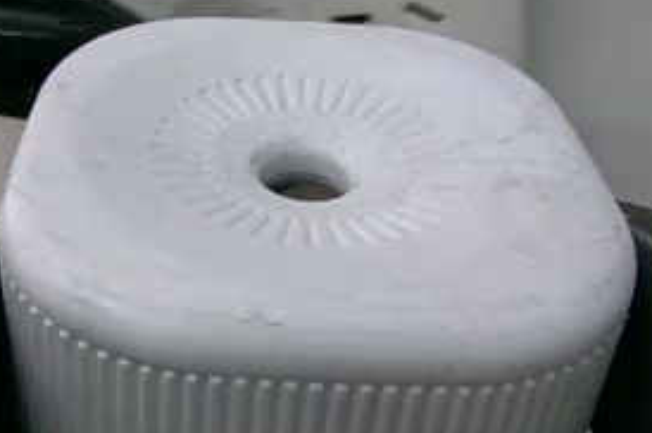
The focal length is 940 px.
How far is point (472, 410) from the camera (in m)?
0.07
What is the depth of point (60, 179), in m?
0.08
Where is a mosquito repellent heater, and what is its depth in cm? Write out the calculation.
Pixel: (312, 291)
Opposite edges: (8, 326), (612, 355)
Apparent size = √((612 - 8)² + (355 - 326)²) = 605 px
Physical size ≈ 4.9 cm
Distance = focal length · physical size / apparent size = 940 · 4.9 / 605 = 7.6 cm
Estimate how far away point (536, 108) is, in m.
0.10
